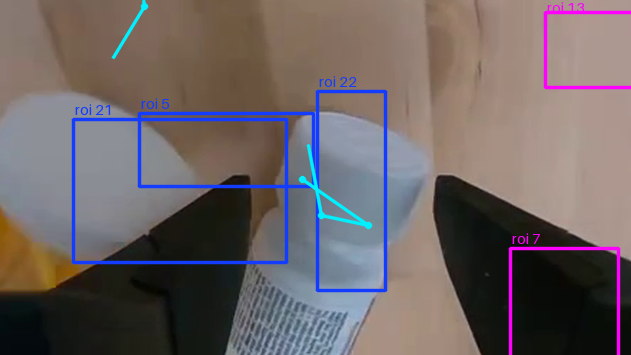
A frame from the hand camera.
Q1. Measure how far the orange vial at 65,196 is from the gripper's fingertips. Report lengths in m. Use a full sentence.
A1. The Euclidean distance from the gripper fingertips to the orange vial at 65,196 is 0.060 m.

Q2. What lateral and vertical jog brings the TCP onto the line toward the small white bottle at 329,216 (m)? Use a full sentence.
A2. To face the small white bottle at 329,216 head-on, the hand should translate 0.005 m to the left and 0.001 m down.

